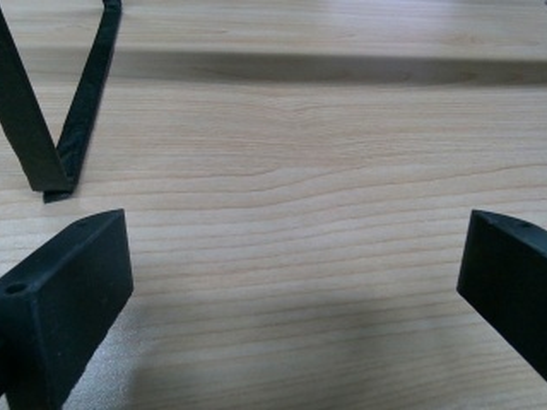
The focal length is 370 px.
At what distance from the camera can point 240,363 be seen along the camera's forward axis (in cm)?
10.0

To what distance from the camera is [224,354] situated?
0.101m

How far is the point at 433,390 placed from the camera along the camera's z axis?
0.337ft

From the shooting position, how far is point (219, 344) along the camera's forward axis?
0.102 m

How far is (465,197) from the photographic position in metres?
0.160

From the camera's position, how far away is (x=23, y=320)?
0.052 metres

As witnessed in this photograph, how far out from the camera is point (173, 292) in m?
0.112
